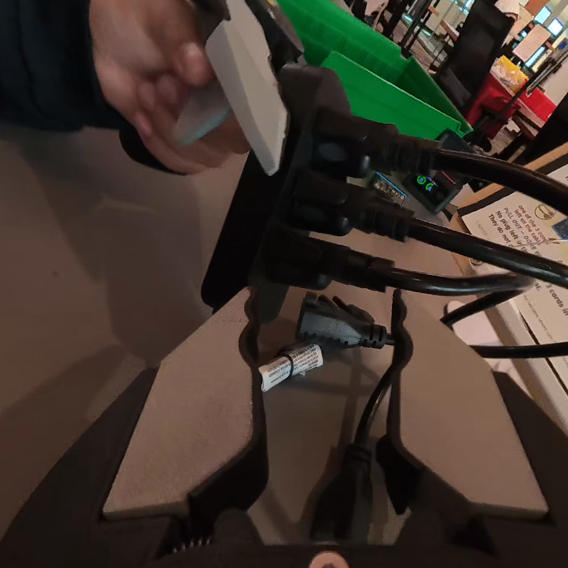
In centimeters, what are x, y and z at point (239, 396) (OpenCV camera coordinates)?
(-0.9, 2.7, 8.3)

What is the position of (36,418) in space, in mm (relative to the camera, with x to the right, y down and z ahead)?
(-112, 65, 177)

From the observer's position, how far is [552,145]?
1877 millimetres

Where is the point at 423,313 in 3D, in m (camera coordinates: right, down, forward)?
(0.045, 0.010, 0.110)

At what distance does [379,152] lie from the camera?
15.5cm

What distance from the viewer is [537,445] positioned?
6.3 cm

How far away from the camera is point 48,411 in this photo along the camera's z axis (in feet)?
0.595

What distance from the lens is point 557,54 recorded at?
181.3cm

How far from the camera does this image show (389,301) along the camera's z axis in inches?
14.17

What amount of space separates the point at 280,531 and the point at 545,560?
17.1 cm

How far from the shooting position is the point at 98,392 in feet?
0.641

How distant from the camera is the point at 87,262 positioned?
24.3cm

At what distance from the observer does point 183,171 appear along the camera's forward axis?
0.267m
